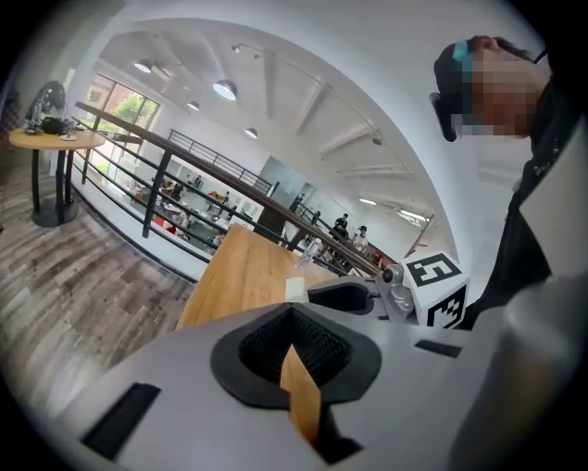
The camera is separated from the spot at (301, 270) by 0.9 metres.
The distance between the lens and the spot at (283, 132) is 5.4 metres.
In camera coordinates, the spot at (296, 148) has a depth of 5.8 metres.
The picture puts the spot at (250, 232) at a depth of 0.9 metres.
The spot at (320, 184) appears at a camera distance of 6.5 metres.
